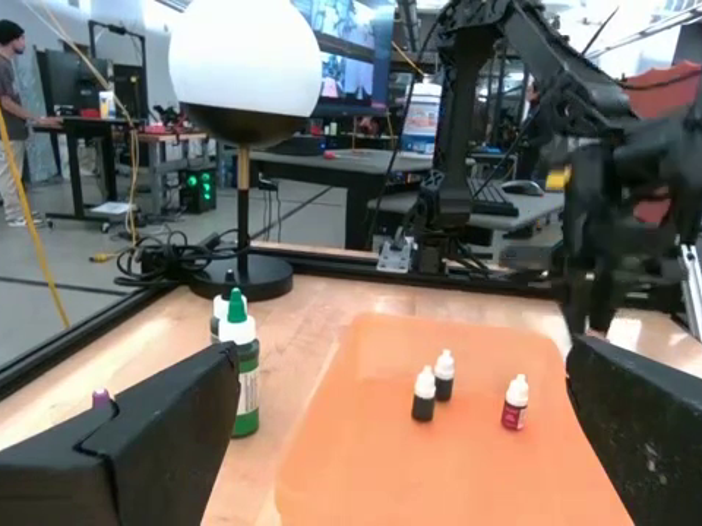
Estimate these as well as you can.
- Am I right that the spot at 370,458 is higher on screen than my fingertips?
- No.
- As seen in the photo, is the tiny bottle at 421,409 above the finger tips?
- No.
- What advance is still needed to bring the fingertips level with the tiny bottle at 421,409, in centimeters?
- About 24 cm, forward only.
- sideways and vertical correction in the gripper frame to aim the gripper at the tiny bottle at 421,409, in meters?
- To line the gripper up with the tiny bottle at 421,409 in its own frame, it should move 0.05 m to the right and 0.20 m down.
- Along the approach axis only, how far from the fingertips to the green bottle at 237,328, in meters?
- 0.22 m ahead.
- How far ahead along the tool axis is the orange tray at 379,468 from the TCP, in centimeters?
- Roughly 19 cm ahead of the tips.
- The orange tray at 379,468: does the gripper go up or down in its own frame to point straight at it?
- In gripper coordinates, pointing straight at the orange tray at 379,468 requires the gripper to move down.
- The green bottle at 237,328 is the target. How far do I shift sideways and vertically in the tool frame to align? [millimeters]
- Move the gripper 100 mm to the left and 109 mm down.
